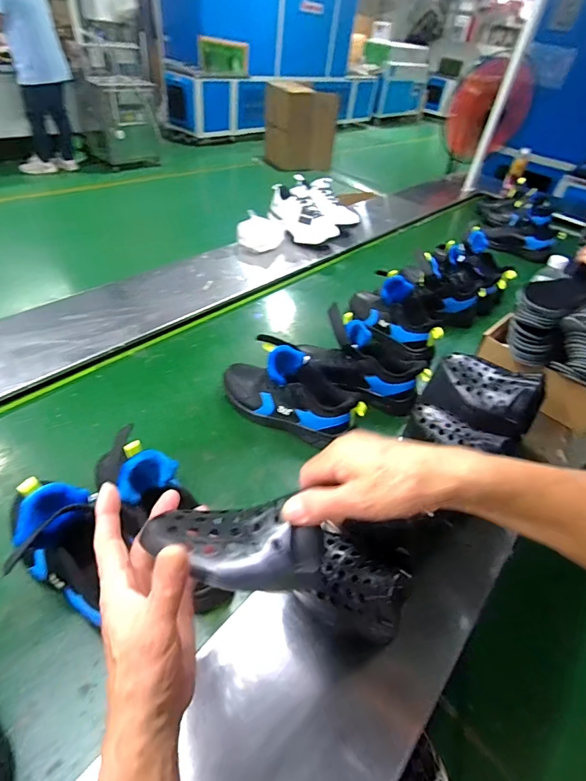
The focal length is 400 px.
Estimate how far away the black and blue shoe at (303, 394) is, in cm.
74.5
